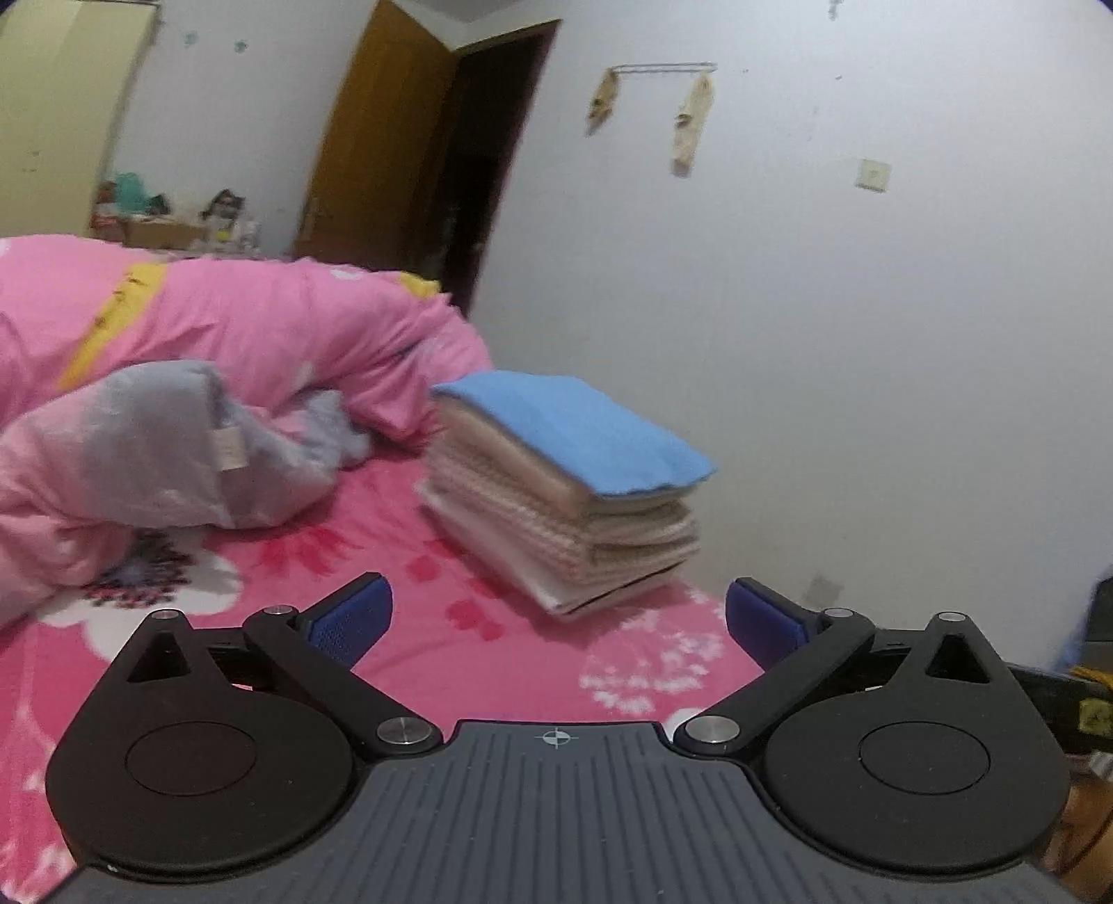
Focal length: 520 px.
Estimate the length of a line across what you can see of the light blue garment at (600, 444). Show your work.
True size ≈ 26.7 cm
Edges: (477, 373), (674, 487)
Size in the image = √((674 - 477)² + (487 - 373)²) = 228 px
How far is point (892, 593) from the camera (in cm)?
105.6
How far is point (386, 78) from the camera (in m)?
1.791
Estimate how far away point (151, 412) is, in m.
0.326
